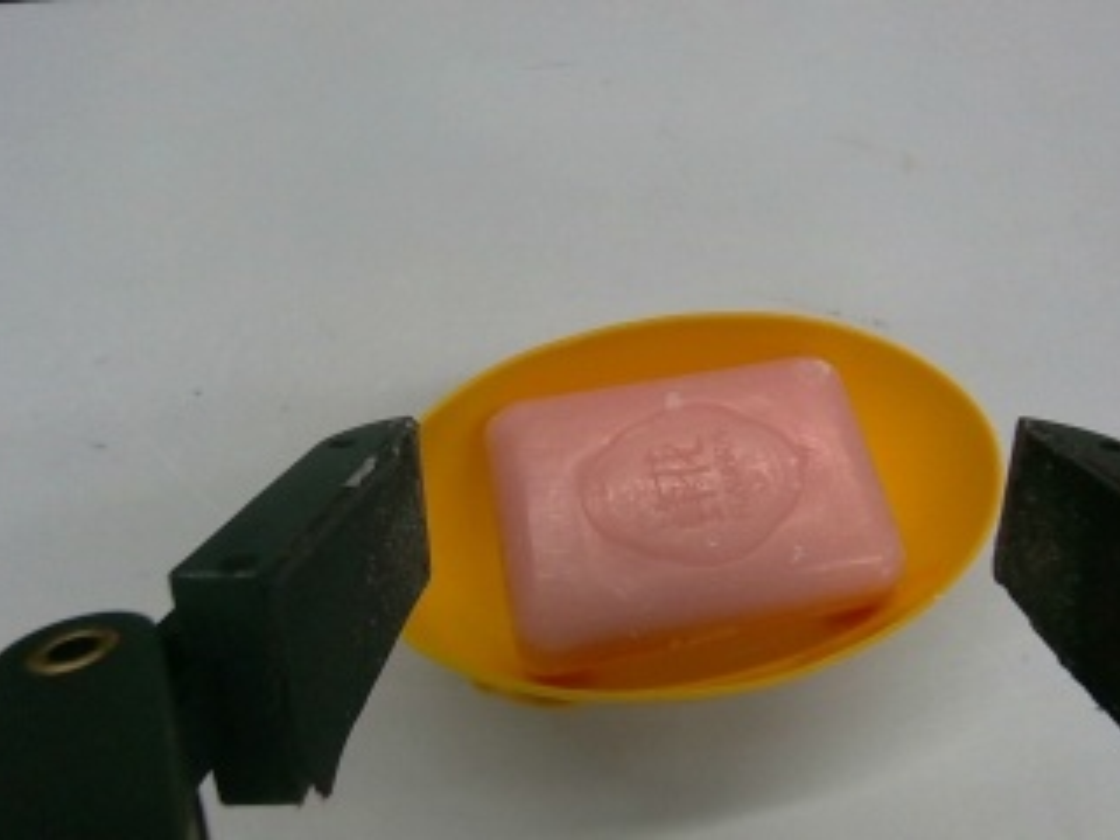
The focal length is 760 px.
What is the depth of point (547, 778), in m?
0.172
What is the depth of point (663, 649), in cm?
14.1
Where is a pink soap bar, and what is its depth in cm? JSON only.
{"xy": [694, 512], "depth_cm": 14.5}
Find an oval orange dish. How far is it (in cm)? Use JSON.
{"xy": [925, 428], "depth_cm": 16.4}
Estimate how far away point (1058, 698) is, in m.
0.189
